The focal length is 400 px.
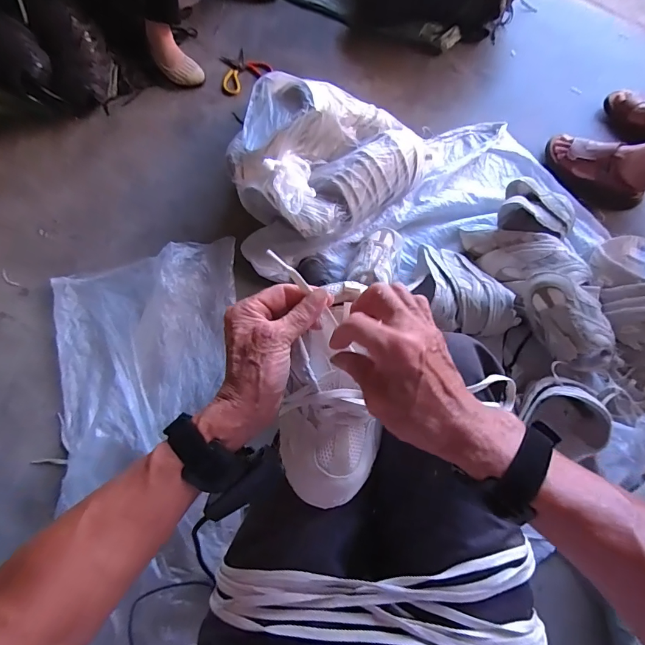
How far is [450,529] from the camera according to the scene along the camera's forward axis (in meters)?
0.364

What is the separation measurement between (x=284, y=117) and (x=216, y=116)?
16.07 inches

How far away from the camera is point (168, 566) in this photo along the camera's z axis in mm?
799

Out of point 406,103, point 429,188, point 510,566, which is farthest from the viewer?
point 406,103

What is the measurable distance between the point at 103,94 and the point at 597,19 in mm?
1522

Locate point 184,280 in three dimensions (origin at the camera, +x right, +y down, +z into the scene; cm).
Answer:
(-32.8, -10.0, 94.4)

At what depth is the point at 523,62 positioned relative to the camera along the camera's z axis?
122.9cm

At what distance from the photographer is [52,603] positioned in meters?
0.245

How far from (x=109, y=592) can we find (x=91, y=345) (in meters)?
0.800

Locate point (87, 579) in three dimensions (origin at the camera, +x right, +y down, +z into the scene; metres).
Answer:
(-0.148, 0.162, 0.251)

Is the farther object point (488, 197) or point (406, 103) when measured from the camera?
point (406, 103)

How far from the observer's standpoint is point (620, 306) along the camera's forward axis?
34.65 inches

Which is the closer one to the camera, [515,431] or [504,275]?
[515,431]

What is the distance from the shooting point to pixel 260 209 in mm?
982

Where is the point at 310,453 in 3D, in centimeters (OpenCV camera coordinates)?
(-1.1, 12.7, 38.5)

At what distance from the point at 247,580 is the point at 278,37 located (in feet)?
4.886

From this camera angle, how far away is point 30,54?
3.396 ft

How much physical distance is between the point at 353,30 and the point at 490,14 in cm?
41.7

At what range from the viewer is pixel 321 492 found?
379mm

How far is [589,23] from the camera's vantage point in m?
1.234

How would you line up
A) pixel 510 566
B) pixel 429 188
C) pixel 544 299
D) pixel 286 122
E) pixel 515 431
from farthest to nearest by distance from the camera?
pixel 429 188 > pixel 286 122 > pixel 544 299 > pixel 510 566 > pixel 515 431

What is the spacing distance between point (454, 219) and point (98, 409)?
95.5 cm
